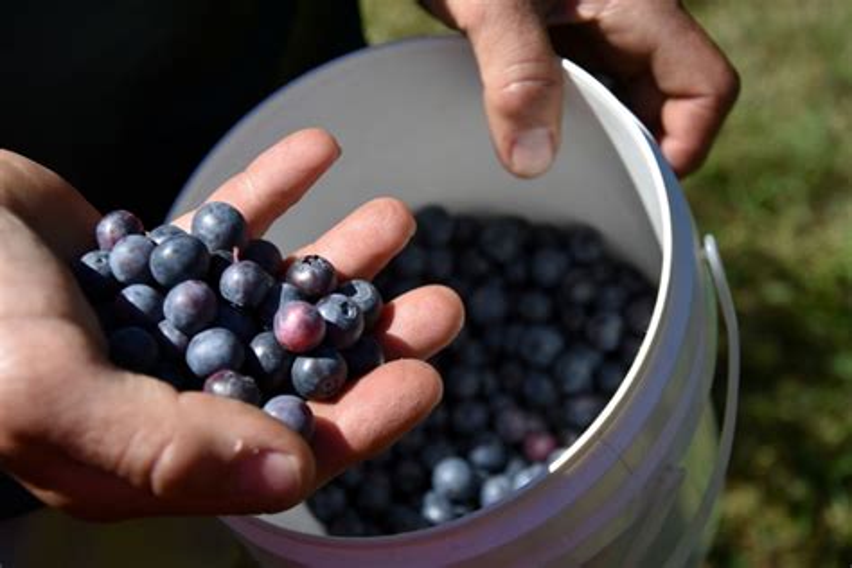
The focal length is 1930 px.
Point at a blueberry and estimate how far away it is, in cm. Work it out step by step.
Position in the image: (268, 363)
Endpoints: (259, 333), (277, 392)
Span in the image = sqrt((277 - 259)**2 + (392 - 333)**2) = 62 px
Real span ~ 1.5 cm
Depth = focal length * real span / span in the image = 1930 * 1.5 / 62 = 46.7 cm
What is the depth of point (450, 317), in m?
0.479
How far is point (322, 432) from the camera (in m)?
0.447
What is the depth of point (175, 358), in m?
0.468
